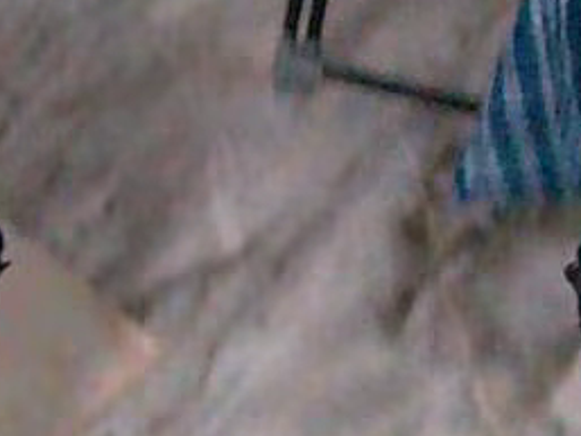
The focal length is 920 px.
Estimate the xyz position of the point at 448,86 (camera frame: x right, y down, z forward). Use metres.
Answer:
(0.181, -0.149, 1.062)

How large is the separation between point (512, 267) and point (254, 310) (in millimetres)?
261

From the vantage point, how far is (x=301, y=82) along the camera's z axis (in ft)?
3.32

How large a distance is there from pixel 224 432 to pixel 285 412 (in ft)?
0.19

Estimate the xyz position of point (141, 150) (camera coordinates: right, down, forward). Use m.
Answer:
(-0.160, -0.073, 0.979)

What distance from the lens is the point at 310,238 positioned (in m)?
0.92

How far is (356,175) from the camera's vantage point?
97.8 cm

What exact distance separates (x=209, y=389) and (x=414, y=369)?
19.0cm

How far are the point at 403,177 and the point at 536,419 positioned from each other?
0.29m

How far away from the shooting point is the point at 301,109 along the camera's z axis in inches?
40.51

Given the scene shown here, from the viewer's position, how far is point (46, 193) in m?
0.94

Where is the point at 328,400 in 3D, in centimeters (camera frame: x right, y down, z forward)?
(3.5, 16.4, 82.2)

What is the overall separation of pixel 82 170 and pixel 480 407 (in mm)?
465

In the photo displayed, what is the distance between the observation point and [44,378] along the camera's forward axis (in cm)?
81.3

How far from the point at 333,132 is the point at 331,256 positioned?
0.17 metres

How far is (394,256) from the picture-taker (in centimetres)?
91.9

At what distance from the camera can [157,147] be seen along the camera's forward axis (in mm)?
981

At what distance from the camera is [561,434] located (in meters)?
0.82
